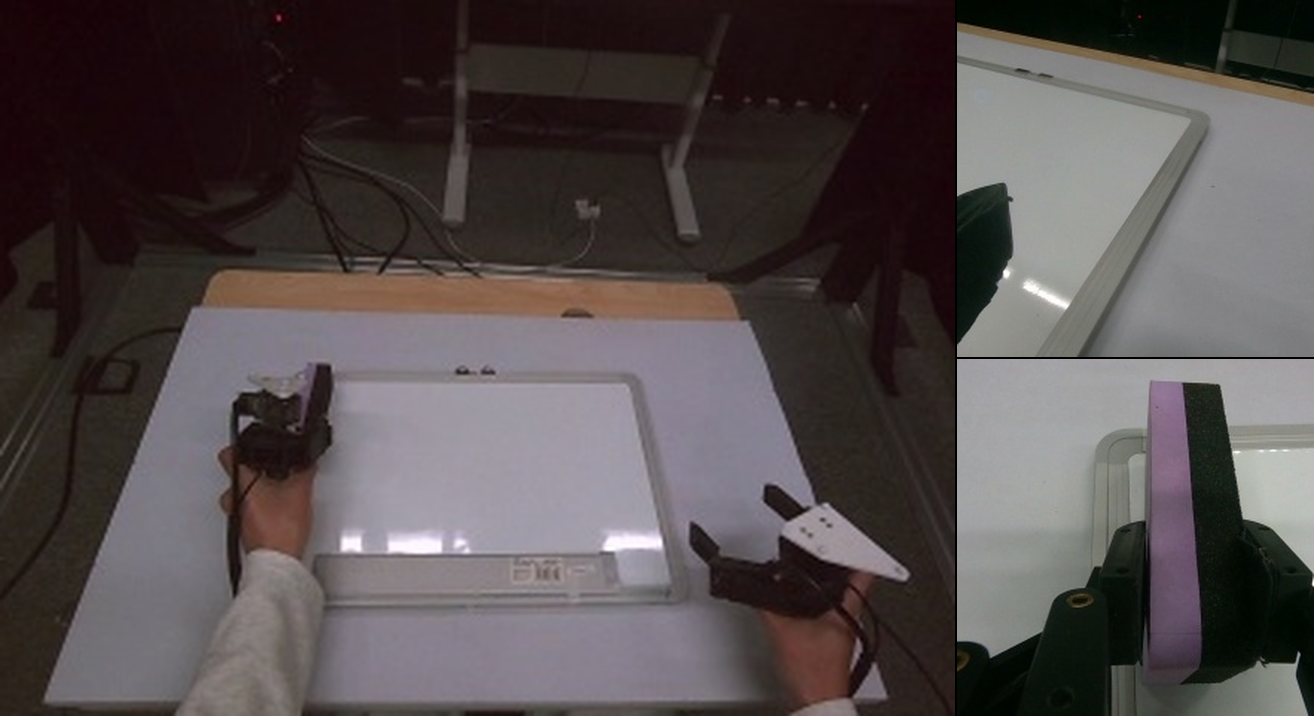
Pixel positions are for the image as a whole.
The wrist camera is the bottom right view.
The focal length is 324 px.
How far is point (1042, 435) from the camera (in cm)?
19.2
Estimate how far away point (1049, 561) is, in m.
0.15
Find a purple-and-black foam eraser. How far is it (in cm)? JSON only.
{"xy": [1191, 538], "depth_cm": 8.1}
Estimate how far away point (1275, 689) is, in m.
0.12
